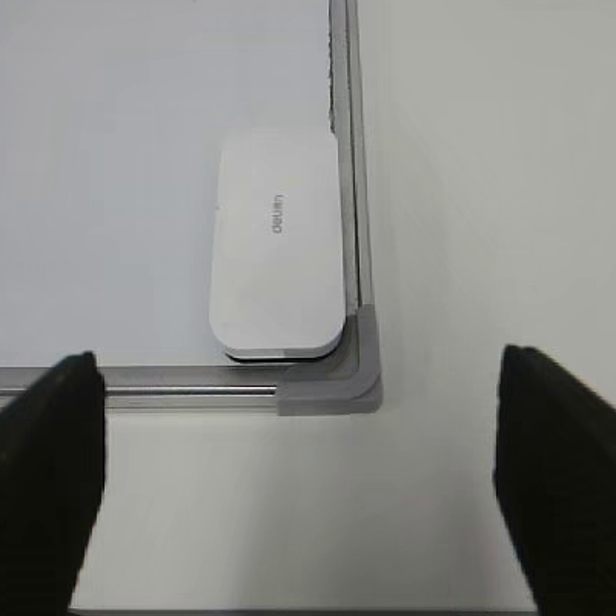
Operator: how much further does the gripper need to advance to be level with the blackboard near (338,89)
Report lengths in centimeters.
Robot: 34.4
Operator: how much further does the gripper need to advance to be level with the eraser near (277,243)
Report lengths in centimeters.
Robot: 21.7
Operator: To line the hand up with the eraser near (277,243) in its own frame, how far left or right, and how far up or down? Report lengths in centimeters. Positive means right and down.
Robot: (-0.5, 7.0)
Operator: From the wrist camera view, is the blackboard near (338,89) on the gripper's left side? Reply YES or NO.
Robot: NO
